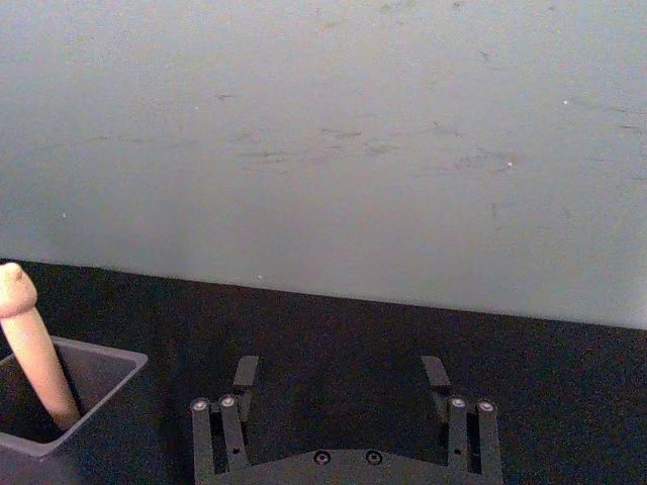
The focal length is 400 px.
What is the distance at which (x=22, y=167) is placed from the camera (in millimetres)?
529

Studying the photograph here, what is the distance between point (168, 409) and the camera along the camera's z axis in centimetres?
31.2

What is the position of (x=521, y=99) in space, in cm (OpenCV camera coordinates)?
(17.0, -12.2, 33.5)

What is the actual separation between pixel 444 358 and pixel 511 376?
0.054 metres

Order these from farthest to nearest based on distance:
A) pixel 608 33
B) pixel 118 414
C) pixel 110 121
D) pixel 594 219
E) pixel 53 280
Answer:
pixel 53 280 > pixel 110 121 > pixel 594 219 > pixel 608 33 > pixel 118 414

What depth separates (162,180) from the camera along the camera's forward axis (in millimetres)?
472

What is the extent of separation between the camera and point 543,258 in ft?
1.255

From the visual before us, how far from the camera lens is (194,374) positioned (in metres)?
0.348

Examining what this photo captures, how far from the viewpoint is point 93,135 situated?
47.5 centimetres

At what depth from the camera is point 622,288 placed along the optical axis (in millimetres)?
373

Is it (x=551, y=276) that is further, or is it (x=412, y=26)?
(x=551, y=276)

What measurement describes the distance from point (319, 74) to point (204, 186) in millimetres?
184

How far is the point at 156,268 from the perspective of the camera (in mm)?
530

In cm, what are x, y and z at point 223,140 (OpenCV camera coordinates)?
(-10.5, -11.0, 42.9)

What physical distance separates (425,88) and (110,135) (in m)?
0.361

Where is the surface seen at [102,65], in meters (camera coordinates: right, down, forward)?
(-0.241, -0.196, 0.435)

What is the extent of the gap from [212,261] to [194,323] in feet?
0.335

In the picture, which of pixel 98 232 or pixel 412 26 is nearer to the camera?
pixel 412 26

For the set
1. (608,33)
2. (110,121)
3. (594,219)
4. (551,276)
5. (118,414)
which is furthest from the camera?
(110,121)

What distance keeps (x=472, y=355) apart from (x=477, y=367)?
0.015 metres

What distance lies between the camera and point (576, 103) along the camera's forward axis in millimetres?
325

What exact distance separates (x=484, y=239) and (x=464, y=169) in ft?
0.244

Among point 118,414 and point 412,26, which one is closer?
point 118,414
